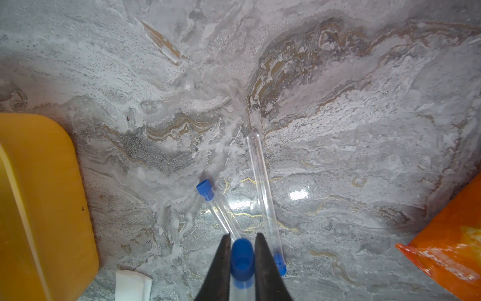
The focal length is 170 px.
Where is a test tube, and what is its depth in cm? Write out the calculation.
Position in the image: (216, 201)
Edge pixels: (213, 214), (228, 204)
Apparent span = √((228 - 213)² + (214 - 204)²) = 18 px
Real span ≈ 2.3 cm
Distance from the camera = focal length · real span / apparent span = 170 · 2.3 / 18 = 21.7 cm
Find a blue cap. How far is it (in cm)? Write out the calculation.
Position in the image: (204, 187)
Edge pixels: (201, 182), (211, 200)
Apparent span = √((211 - 201)² + (200 - 182)²) = 21 px
Real span ≈ 2.3 cm
Distance from the camera = focal length · real span / apparent span = 170 · 2.3 / 21 = 18.6 cm
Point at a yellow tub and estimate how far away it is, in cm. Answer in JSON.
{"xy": [49, 257], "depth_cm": 16.8}
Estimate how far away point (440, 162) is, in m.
0.17
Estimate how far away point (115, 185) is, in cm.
21.2
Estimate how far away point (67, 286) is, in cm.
18.7
